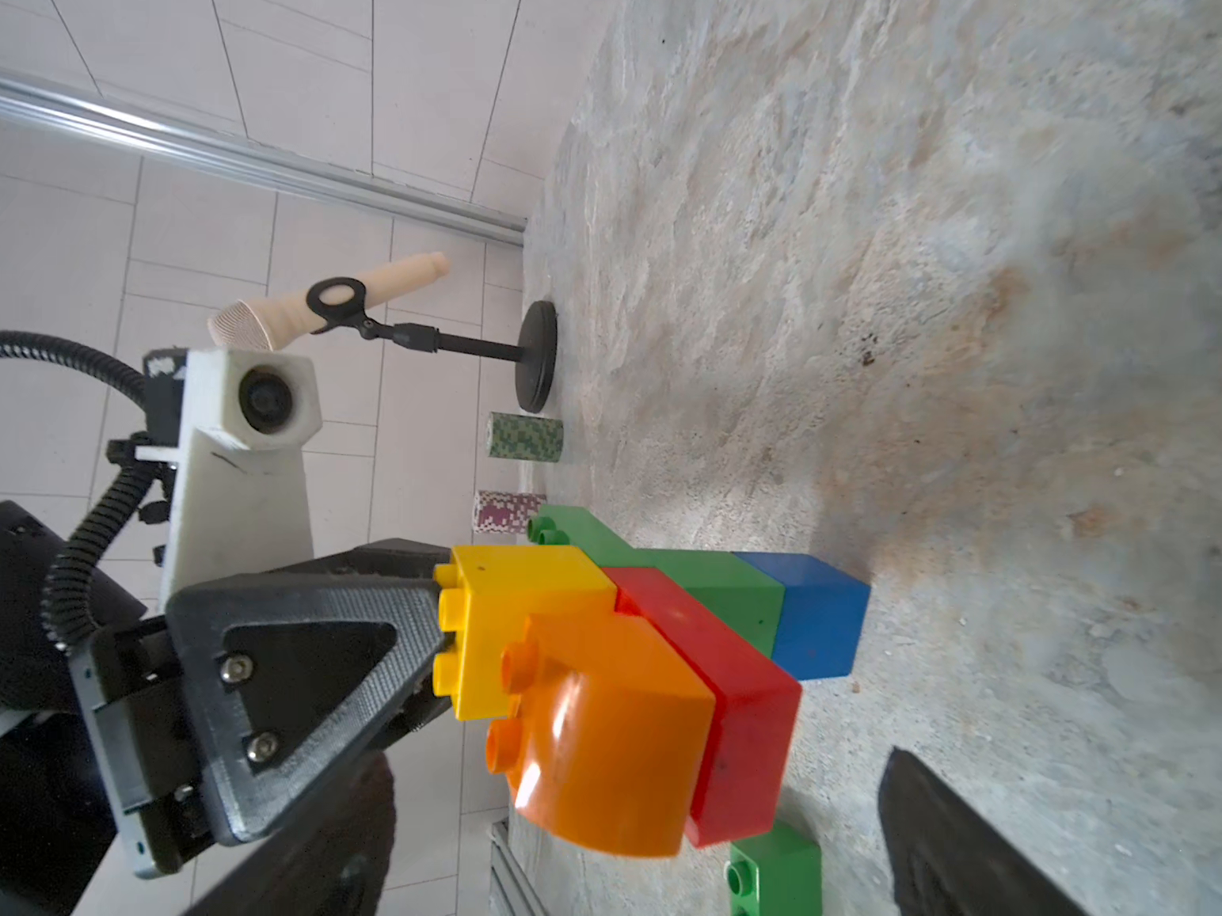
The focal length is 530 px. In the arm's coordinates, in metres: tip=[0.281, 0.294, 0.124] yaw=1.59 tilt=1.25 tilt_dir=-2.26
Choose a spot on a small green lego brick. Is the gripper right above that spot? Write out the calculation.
Small green lego brick: at (776, 861)
Spot straight below the gripper: (656, 771)
Offset right in the image ≈ -0.079 m, after correcting for the viewing angle (in raw pixels, the point is right of the landing spot)
Offset up in the image ≈ -0.057 m
Image right, in the arm's axes = (cos(yaw), sin(yaw)) = (cos(1.59), sin(1.59)) = (-0.019, 1.000)
Image up, in the arm's axes = (-sin(yaw), cos(yaw)) = (-1.000, -0.019)
Move = offset right · image right + offset up · image up = -0.079 · (-0.019, 1.000) + (-0.057) · (-1.000, -0.019) = (0.059, -0.078) m
Goal = tip + move = (0.281, 0.294) + (0.059, -0.078) = (0.340, 0.216) m
Distance to move = √(0.059² + (-0.078)²) = 0.098 m
Lined up (within 0.02 m)? 0.098 ≥ 0.02, so no
